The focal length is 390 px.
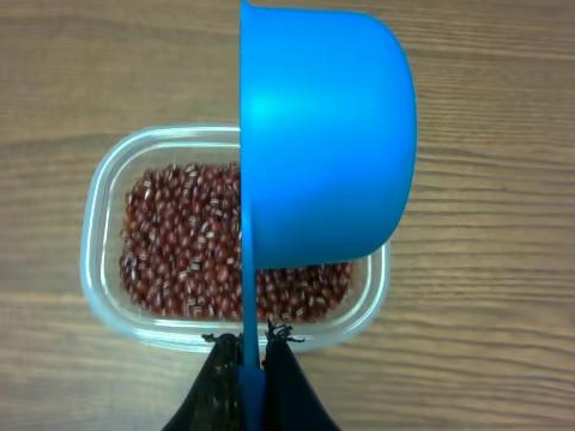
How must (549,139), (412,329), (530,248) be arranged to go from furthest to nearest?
(549,139), (530,248), (412,329)

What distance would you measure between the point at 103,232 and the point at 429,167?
0.756ft

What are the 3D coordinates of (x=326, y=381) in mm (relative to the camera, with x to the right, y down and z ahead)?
(25, 109, 258)

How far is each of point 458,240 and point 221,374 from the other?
0.255m

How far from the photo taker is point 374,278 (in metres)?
0.204

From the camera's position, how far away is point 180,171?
0.765 feet

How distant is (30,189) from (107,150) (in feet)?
0.198

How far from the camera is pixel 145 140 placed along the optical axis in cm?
20.5

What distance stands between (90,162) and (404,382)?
267mm

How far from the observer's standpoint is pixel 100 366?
0.245 meters

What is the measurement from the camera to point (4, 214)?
0.259 m

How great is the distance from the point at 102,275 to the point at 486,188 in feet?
0.887

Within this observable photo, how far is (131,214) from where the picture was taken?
8.68 inches

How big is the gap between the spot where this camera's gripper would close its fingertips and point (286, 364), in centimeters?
2.1

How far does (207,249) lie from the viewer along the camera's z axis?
0.219 metres

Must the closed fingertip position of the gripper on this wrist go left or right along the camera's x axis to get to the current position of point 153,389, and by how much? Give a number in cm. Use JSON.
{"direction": "left", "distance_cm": 8.0}

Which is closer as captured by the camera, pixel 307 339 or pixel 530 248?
pixel 307 339

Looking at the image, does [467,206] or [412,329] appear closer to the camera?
[412,329]

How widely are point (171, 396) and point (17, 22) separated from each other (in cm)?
30.8

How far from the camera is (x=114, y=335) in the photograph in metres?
0.250

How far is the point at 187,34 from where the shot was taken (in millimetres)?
303

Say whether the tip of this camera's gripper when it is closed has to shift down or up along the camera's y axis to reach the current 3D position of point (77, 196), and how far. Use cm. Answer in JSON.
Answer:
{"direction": "up", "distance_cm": 4.8}

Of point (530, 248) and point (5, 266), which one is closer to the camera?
point (5, 266)

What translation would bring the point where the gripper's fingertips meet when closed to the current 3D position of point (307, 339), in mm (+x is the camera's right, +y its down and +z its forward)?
(16, 27, 99)

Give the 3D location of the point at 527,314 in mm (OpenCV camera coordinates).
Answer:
(167, 69, 281)

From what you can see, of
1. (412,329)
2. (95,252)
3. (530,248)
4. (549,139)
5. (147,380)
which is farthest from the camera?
(549,139)

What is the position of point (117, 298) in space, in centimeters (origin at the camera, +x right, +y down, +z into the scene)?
(-9.0, 4.4, 20.2)
